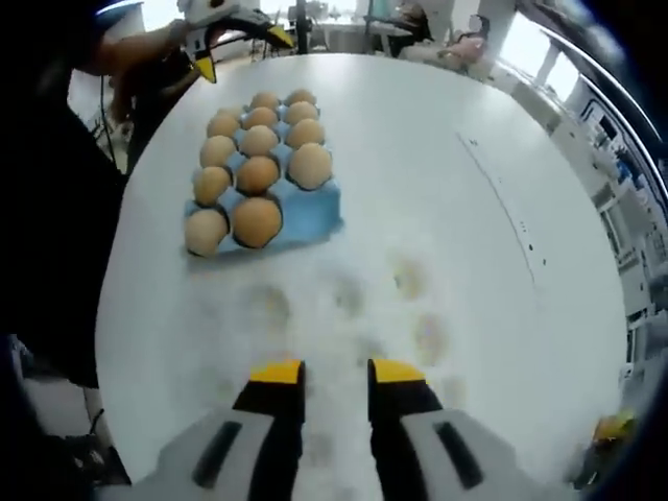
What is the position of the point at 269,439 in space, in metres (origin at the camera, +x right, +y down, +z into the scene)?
(-0.021, 0.058, 0.049)

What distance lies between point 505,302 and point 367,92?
39.7cm

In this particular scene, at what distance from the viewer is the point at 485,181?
9.49 inches

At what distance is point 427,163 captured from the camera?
0.790ft

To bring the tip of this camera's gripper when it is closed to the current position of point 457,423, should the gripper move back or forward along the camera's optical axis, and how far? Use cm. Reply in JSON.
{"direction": "back", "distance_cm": 8.0}

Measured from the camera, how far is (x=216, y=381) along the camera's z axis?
123 millimetres

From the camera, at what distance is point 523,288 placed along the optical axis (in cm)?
17.9

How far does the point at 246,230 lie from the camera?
0.149 metres

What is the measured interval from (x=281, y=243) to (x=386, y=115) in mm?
273

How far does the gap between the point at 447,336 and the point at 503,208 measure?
0.653 feet

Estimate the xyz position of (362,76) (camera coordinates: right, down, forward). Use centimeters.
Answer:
(5.7, -39.5, 36.0)

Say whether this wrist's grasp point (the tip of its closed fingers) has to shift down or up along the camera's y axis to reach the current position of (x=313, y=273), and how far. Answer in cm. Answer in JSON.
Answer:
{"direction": "up", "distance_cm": 4.3}

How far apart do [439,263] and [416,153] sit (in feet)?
0.502

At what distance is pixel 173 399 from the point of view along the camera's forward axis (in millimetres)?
122

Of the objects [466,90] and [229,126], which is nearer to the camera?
[229,126]

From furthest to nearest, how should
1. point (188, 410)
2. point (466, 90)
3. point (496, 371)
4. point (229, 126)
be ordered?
point (466, 90) > point (229, 126) > point (496, 371) > point (188, 410)

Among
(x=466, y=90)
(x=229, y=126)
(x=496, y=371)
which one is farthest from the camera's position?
(x=466, y=90)

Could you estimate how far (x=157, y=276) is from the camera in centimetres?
16.7

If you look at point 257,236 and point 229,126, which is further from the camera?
point 229,126

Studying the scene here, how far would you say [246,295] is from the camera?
0.479 feet

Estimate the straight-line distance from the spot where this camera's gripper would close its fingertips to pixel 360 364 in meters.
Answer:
0.022

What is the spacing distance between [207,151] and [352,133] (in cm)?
18.1

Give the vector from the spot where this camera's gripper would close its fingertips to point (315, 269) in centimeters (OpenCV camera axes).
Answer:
(-2.6, -4.6, 2.5)

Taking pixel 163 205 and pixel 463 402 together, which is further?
pixel 163 205

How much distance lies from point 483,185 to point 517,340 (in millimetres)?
200

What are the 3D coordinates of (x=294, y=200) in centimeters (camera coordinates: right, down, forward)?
(-3.4, -4.6, 17.6)

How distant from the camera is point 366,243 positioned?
16.0cm
